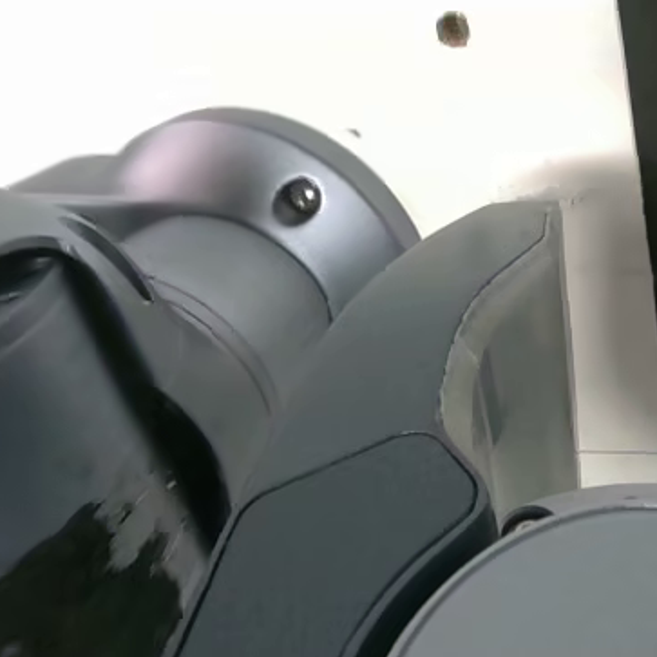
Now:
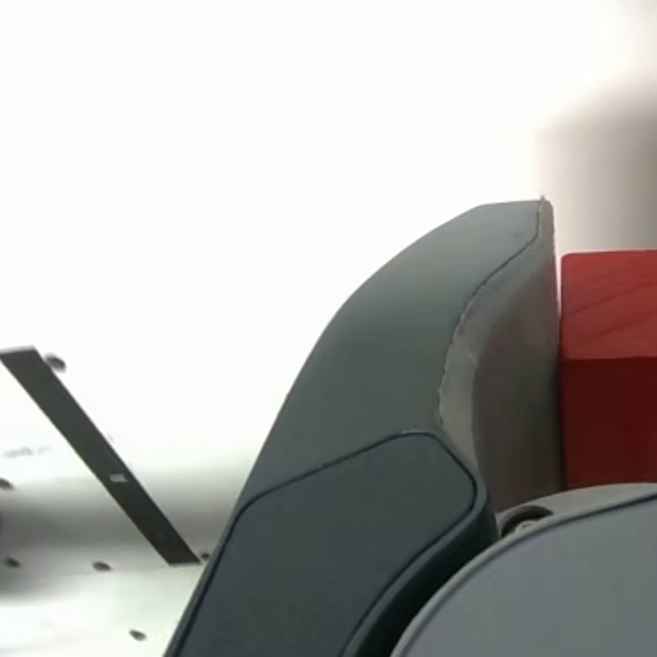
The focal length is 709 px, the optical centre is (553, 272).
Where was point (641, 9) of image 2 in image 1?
out of view
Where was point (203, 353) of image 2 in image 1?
out of view
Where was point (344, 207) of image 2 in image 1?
out of view
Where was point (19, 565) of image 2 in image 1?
hidden
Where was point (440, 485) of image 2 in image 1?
on the gripper
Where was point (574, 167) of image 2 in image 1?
out of view
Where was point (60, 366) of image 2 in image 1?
out of view
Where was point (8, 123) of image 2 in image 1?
out of view
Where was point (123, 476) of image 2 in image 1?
out of view
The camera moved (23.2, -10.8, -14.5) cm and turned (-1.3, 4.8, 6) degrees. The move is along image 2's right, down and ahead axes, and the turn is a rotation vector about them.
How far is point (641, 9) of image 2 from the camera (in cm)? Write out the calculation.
In image 1: out of view, so can't triangulate
Depth by eye: about 20.9 cm
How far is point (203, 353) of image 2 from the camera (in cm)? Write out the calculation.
In image 1: out of view, so can't triangulate
Depth by eye: about 29.3 cm
